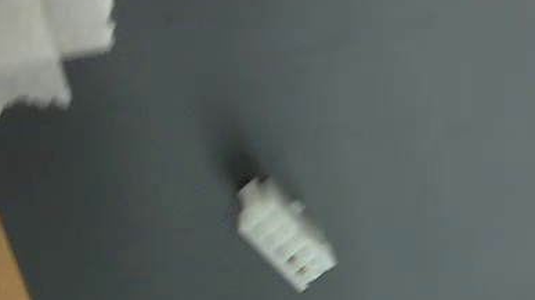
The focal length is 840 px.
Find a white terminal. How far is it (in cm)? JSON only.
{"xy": [275, 226], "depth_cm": 21.3}
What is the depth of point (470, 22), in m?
0.226
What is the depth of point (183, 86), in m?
0.221
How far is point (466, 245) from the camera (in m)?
0.249
